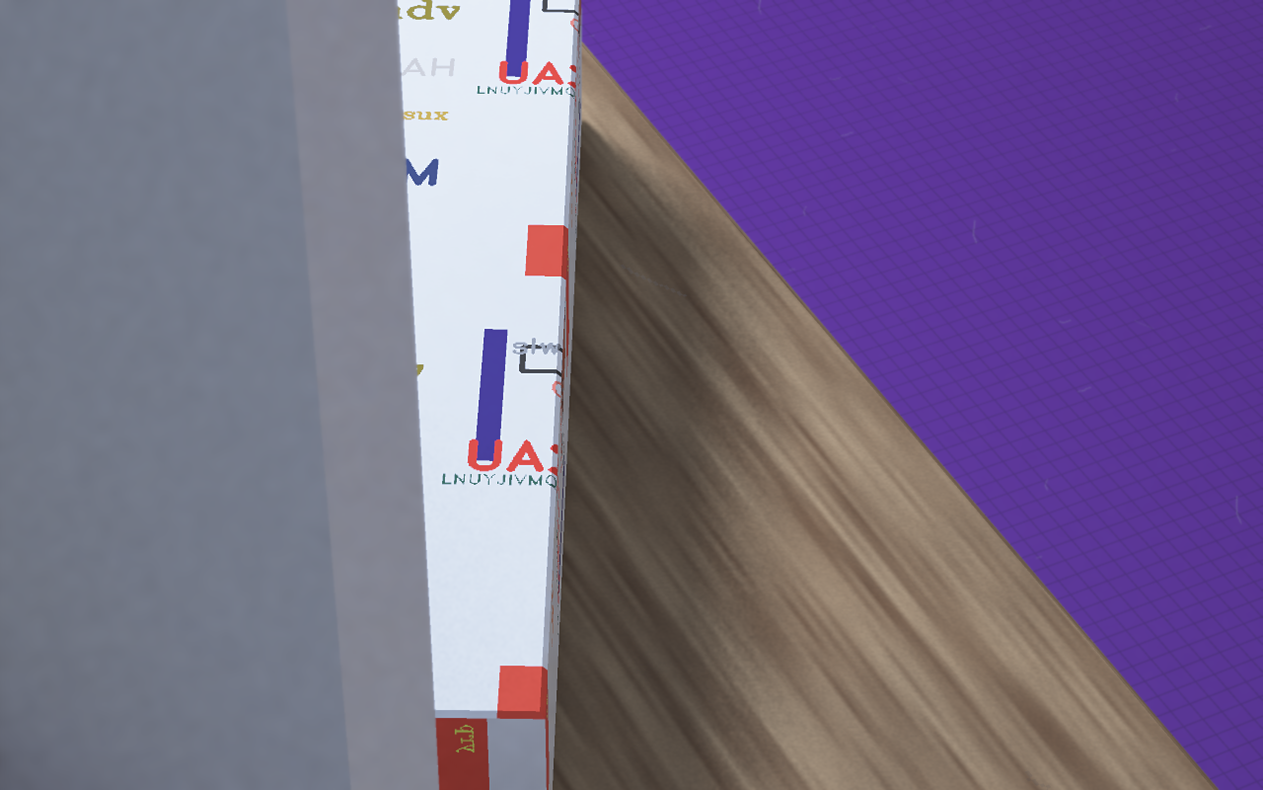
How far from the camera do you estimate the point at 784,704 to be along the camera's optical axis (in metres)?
0.477

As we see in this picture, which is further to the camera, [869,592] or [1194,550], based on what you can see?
[1194,550]

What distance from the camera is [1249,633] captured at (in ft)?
5.589

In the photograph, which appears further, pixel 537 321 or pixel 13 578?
pixel 537 321

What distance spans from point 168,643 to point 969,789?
0.214 m

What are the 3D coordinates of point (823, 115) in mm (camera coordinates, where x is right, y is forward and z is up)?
(135, 2084, 197)

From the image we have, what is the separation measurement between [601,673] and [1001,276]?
1.494 metres

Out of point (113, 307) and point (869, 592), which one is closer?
point (113, 307)

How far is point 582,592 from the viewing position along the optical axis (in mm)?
496

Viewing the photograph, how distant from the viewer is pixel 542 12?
0.556 metres

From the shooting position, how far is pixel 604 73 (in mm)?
609

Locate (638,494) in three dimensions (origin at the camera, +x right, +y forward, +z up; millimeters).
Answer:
(1, 514, -17)

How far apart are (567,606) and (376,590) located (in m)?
0.235

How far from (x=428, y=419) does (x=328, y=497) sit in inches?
8.79

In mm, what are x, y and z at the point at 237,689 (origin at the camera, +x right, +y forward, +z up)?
(-36, 273, -27)

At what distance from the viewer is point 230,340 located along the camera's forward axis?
0.794 feet

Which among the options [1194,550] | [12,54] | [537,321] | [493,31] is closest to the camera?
[12,54]

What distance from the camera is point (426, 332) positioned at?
0.485 meters

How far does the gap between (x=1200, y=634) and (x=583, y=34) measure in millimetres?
707

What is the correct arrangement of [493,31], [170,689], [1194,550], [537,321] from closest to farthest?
1. [170,689]
2. [537,321]
3. [493,31]
4. [1194,550]

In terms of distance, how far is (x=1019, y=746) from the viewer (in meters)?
0.470

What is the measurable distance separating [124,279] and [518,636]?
0.636 feet

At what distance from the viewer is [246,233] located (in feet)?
0.763
